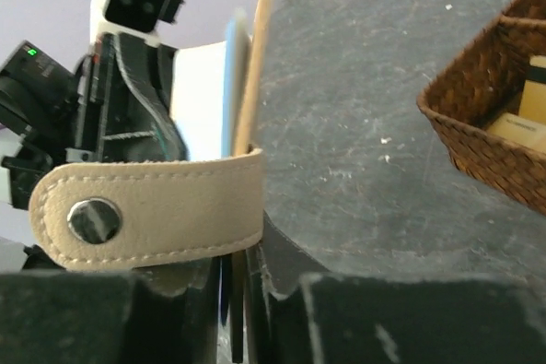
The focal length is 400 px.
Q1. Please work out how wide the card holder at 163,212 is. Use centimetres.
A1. 2.1

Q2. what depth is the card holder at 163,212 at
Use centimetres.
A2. 8.0

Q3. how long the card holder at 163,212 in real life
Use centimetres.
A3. 4.8

